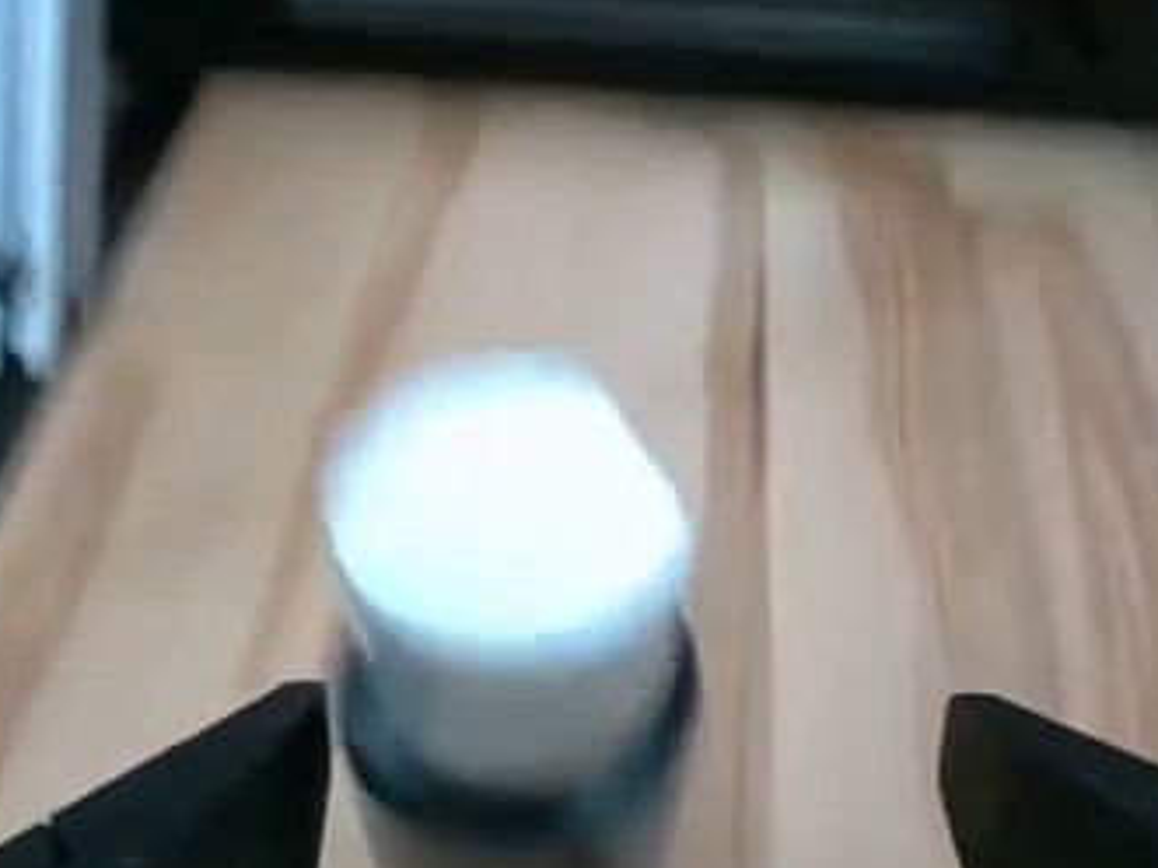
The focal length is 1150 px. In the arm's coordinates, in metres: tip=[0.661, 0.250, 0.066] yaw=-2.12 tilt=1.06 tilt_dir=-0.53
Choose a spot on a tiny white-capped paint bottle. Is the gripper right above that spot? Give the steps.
Tiny white-capped paint bottle: at (509, 747)
Going straight down, the gripper lands at: (644, 734)
Gap right in the image ~ -0.012 m
Gap up in the image ~ -0.012 m
Image right, in the arm's axes = (cos(yaw), sin(yaw)) = (cos(-2.12), sin(-2.12)) = (-0.522, -0.853)
Image up, in the arm's axes = (-sin(yaw), cos(yaw)) = (0.853, -0.522)
Move = gap right * image right + gap up * image up = -0.012 * (-0.522, -0.853) + (-0.012) * (0.853, -0.522) = (-0.004, 0.017) m
Target = tip + move = (0.661, 0.250) + (-0.004, 0.017) = (0.657, 0.267) m
Length of the move = sqrt((-0.004)**2 + 0.017**2) = 0.017 m
Lined up (within 0.02 m)? 0.017 < 0.02, so yes
